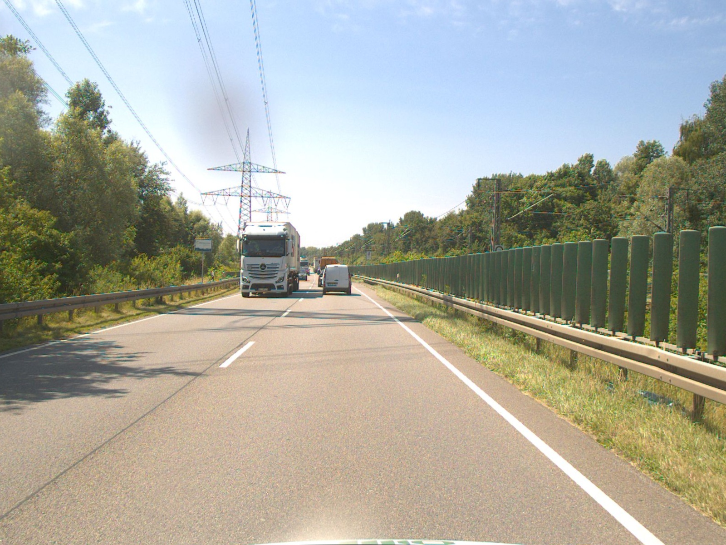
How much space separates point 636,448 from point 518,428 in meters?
1.24

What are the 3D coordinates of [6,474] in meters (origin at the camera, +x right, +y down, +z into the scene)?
(-2.61, 1.41, 5.35)

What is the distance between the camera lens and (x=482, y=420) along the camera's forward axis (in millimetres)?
7472

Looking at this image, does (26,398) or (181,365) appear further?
(181,365)

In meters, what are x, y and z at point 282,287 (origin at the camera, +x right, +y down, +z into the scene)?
(-4.47, 0.77, 40.38)

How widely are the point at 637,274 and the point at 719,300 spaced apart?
202 centimetres

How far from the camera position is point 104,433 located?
677cm

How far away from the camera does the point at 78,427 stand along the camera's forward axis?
6955 mm

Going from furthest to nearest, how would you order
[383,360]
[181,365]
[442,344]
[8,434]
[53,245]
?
1. [53,245]
2. [442,344]
3. [383,360]
4. [181,365]
5. [8,434]

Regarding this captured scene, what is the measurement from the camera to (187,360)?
1212cm

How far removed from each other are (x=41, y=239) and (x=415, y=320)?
1261 centimetres

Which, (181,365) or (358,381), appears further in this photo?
(181,365)

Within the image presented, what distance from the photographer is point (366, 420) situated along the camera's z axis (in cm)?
746

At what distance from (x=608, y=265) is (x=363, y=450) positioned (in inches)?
222

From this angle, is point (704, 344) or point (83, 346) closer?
point (704, 344)

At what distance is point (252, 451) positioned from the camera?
621 centimetres

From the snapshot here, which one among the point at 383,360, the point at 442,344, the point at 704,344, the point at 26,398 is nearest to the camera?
the point at 704,344

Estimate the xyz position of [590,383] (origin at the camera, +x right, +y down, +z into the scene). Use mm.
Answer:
(2778, 1297, 8993)

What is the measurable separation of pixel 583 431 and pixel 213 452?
11.6 feet

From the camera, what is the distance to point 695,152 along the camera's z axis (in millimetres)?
78934

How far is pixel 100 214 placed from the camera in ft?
148

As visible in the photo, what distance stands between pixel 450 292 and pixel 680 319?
1684cm

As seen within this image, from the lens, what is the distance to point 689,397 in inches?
305
